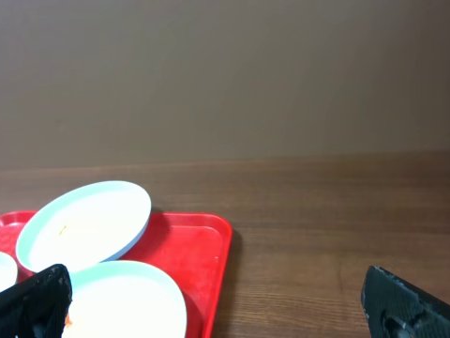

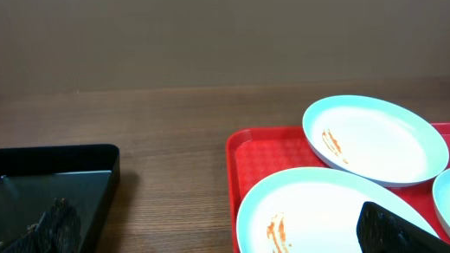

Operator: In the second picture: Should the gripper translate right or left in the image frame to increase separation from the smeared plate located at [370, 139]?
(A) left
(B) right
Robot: (A)
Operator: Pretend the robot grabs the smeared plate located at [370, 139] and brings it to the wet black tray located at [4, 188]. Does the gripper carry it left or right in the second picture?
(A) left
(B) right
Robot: (A)
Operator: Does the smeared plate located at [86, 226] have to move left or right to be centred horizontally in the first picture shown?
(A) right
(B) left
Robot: (A)
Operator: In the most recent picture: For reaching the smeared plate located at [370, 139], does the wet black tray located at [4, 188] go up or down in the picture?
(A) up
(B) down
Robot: (A)
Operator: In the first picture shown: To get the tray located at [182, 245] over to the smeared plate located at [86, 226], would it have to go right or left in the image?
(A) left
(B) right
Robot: (A)
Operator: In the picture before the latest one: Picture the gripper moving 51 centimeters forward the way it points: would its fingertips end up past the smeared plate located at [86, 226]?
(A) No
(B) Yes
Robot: (B)
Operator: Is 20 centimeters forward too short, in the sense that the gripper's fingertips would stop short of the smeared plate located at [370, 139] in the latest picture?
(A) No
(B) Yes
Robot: (B)
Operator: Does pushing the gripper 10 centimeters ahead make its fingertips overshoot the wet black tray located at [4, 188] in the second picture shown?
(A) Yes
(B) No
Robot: (B)
